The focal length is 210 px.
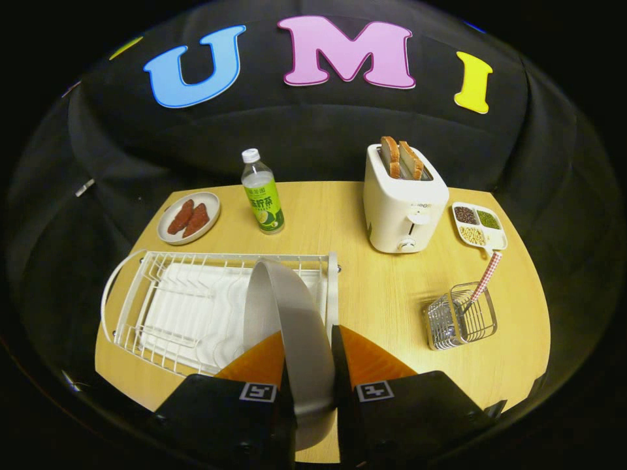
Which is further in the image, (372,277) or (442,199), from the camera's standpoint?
(372,277)

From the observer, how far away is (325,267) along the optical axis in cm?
39.2

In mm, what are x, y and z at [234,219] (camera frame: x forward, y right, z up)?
(521, -201, 48)

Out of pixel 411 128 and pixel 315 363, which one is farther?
pixel 411 128

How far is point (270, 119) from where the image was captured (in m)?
0.498

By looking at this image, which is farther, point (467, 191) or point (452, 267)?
point (467, 191)

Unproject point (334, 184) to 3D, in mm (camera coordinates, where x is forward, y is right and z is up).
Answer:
(592, 60, 166)

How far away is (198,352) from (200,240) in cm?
30.3

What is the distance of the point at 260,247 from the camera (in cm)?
45.0

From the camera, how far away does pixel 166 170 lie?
60.6 cm

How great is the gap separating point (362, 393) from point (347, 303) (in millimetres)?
303

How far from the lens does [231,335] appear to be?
0.306 metres

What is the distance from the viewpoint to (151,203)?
2.364 feet

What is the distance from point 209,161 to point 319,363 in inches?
27.79

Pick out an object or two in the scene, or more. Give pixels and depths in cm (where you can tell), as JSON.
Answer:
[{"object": "small wire basket", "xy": [461, 318]}, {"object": "green-labelled bottle", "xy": [261, 192], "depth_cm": 37.9}, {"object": "spoon", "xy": [486, 277], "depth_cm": 22.6}, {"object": "grey plate", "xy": [292, 326]}, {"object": "white wire dish rack", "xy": [155, 307]}, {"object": "white toaster", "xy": [405, 202], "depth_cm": 29.9}]

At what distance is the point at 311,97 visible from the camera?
45.0 centimetres

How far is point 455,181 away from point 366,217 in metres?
0.500

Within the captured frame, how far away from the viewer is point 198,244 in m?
0.468
